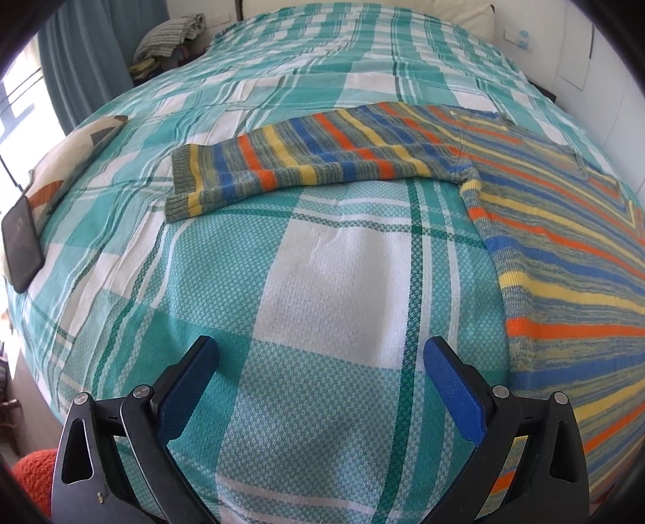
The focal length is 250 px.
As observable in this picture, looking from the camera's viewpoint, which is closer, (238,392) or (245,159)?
(238,392)

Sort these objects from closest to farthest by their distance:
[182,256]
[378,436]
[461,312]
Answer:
[378,436], [461,312], [182,256]

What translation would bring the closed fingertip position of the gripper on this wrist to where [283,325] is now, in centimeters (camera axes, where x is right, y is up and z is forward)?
(-1.7, 0.8, -1.7)

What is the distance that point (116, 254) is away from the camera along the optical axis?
0.15 m

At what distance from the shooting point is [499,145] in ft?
0.65

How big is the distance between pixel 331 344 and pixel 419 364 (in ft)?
0.14

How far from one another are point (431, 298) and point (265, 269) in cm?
8.8

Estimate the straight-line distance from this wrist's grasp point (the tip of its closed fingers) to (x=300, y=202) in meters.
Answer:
0.08

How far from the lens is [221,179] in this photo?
0.572 feet

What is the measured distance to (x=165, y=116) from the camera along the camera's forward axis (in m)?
0.29

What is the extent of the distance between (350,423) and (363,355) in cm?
3.1

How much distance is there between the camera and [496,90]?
0.982 feet

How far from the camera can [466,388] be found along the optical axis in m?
0.06

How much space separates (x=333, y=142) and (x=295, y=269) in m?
0.13

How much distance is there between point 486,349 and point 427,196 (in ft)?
0.35

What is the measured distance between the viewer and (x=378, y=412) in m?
0.09

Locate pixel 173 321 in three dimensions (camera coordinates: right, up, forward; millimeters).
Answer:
(-80, -30, 118)

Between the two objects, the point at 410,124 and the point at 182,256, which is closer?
the point at 182,256

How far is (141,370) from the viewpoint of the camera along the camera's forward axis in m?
0.10

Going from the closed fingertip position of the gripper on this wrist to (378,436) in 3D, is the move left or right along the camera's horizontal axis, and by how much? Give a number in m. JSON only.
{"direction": "right", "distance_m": 0.025}

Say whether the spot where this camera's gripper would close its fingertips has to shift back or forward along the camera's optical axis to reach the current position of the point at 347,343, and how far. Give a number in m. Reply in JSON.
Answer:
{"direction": "back", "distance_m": 0.022}

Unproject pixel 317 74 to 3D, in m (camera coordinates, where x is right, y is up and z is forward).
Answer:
(-0.003, 0.302, 0.305)

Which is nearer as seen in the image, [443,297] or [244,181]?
[443,297]

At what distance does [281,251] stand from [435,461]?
13.3 cm

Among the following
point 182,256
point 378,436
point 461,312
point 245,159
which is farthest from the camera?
point 245,159

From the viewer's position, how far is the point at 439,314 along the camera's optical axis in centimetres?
11.0

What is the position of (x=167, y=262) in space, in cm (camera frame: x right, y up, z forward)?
(-9.7, 0.3, 13.9)
